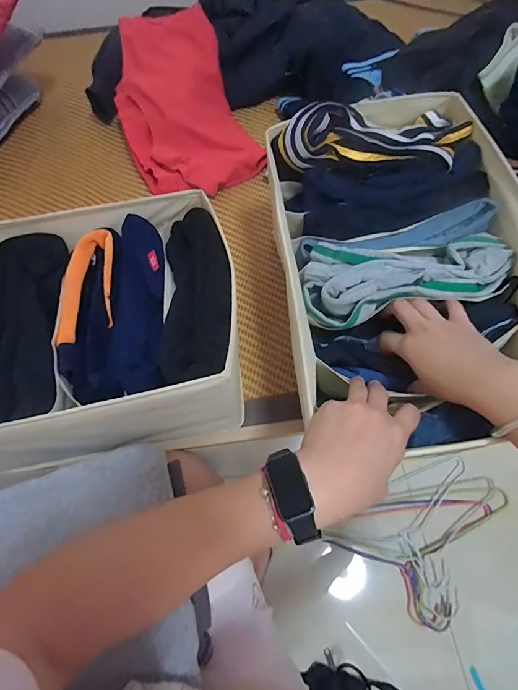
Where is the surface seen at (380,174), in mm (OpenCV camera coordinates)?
(150, -212, 453)

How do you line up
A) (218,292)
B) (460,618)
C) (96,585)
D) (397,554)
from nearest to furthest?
(96,585), (218,292), (397,554), (460,618)

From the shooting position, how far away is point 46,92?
0.851 metres

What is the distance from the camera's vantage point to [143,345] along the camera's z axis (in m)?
0.370

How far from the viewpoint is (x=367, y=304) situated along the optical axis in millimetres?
386

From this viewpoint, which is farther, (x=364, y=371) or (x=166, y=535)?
(x=364, y=371)

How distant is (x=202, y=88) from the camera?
678 mm

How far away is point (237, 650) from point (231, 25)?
101.6 cm

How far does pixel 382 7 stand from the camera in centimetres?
100.4

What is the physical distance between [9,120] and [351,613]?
2.450m

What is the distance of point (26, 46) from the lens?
72.4cm

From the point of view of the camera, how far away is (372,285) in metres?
0.379

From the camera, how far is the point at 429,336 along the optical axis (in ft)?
1.140

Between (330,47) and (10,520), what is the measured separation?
95.8 cm

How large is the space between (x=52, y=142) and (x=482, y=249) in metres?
0.885

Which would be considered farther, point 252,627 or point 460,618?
point 460,618

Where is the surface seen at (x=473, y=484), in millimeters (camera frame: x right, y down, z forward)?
(448, 291, 795)

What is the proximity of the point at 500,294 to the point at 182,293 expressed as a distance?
0.343m

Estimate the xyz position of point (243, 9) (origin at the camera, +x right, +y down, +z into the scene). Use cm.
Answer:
(-3.1, -67.1, 71.2)

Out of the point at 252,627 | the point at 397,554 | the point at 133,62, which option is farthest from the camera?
the point at 397,554

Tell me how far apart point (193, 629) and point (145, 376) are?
0.745 feet

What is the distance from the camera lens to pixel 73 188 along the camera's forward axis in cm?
76.2

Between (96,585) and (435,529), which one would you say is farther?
(435,529)
